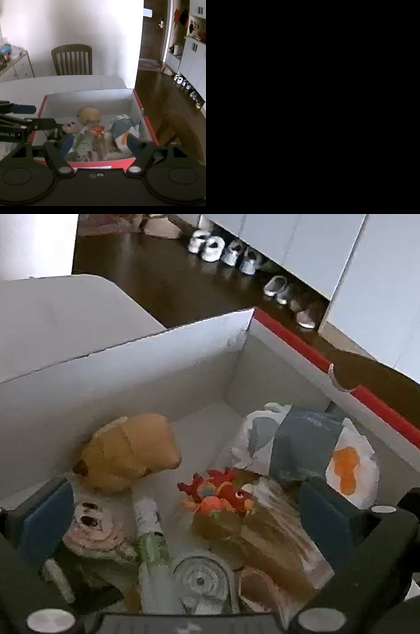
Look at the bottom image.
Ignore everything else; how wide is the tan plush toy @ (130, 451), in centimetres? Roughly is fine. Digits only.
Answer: 5
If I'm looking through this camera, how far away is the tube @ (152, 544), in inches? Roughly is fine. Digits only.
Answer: 11
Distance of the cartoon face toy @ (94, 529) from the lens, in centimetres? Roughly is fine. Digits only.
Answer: 28
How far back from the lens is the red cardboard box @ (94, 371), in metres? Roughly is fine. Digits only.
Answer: 0.30
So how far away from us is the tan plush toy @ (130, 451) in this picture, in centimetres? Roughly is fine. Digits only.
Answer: 31
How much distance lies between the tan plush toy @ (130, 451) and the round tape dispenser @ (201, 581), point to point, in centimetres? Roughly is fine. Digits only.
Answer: 10
